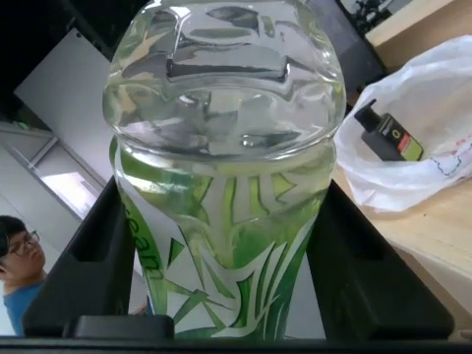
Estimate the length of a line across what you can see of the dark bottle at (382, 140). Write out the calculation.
Real size ≈ 6.8 cm
Endpoints: (373, 150), (399, 124)
Size in pixels = √((399 - 373)² + (150 - 124)²) = 37 px
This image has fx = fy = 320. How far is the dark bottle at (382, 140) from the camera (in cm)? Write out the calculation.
Depth = focal length · real size / size in pixels = 320 · 6.8 / 37 = 58.8 cm
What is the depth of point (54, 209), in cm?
273.8
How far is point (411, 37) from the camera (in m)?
0.839
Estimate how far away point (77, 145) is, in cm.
378.9
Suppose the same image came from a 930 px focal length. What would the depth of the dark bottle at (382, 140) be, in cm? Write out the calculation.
Depth = focal length · real size / size in pixels = 930 · 6.8 / 37 = 170.9 cm
